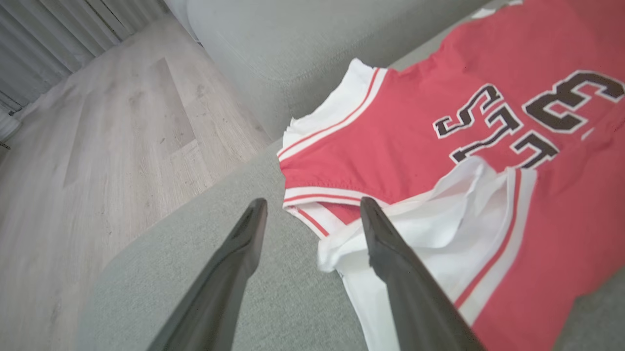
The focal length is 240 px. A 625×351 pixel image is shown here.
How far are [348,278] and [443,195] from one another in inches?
3.39

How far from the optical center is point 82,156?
1238mm

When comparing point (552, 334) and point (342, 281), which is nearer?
point (552, 334)

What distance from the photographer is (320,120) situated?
0.283m

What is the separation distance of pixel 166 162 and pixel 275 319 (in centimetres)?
100.8

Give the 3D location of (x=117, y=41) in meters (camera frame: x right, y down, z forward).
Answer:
(-2.083, -1.552, 2.442)

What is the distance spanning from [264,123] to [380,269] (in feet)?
1.709

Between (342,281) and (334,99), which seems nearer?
(342,281)

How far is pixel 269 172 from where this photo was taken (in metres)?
0.267

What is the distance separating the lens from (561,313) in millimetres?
109

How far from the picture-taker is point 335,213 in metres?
0.195

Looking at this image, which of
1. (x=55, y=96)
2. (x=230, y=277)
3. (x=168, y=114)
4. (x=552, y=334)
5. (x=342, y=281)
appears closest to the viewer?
(x=230, y=277)

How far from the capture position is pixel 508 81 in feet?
0.692

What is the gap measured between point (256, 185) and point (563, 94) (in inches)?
11.29

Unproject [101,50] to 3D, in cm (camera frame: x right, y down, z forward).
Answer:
(-224.1, -144.3, 241.5)

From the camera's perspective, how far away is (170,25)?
2.146 m

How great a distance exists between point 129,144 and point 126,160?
12.4 cm

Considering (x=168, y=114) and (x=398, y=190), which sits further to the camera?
(x=168, y=114)

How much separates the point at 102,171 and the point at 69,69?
2335mm

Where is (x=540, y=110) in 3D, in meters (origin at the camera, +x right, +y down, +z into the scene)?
(0.184, -0.061, 0.184)

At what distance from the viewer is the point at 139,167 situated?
3.310 ft

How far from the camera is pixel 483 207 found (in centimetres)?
14.5

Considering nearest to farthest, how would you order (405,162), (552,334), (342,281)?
(552,334) < (342,281) < (405,162)
